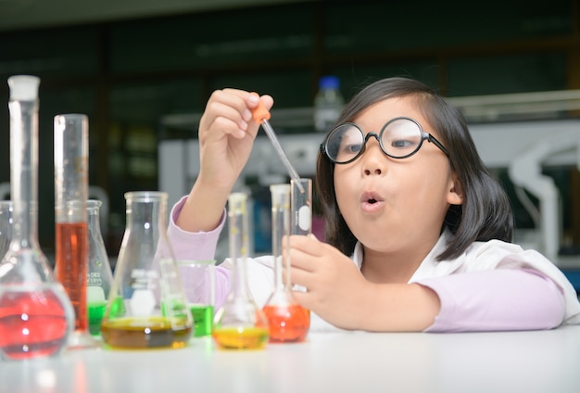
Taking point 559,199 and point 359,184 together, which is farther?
point 559,199

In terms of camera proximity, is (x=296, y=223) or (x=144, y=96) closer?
(x=296, y=223)

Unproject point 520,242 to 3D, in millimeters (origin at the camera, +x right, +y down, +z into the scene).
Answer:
(880, 175, 2910)

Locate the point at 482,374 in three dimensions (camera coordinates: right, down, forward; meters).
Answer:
(0.15, 0.14, 0.60)

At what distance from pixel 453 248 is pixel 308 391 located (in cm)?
76

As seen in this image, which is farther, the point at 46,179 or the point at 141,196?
the point at 46,179

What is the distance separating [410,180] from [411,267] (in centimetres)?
19

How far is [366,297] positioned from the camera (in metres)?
0.84

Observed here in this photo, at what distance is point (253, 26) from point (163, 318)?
502 cm

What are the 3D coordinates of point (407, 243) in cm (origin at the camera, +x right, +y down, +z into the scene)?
(19, 8, 124)

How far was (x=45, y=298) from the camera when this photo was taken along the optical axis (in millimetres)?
650

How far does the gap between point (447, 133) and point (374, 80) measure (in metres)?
0.25

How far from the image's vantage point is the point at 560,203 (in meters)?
2.94

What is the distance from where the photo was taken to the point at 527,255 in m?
0.96

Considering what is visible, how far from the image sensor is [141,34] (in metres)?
5.86

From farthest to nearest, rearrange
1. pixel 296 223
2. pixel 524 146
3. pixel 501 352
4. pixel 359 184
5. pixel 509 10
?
pixel 509 10
pixel 524 146
pixel 359 184
pixel 296 223
pixel 501 352

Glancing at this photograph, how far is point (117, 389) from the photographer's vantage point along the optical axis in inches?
21.0

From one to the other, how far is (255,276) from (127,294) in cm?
56

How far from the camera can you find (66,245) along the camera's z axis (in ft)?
2.35

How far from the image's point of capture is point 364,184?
1194 mm

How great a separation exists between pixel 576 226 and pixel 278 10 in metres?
2.53

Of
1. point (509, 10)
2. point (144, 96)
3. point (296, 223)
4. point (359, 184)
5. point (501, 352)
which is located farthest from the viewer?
point (144, 96)

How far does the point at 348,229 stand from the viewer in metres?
1.46
